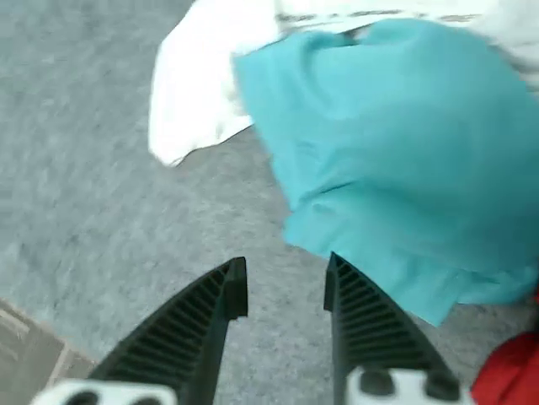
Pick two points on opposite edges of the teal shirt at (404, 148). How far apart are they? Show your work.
Actual span ≈ 17.4 cm
Endpoints: (368, 31), (453, 305)
Span in pixels = √((453 - 368)² + (305 - 31)²) = 287 px
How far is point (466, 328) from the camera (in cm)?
25.4
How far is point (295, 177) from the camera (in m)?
0.250
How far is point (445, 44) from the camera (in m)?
0.178
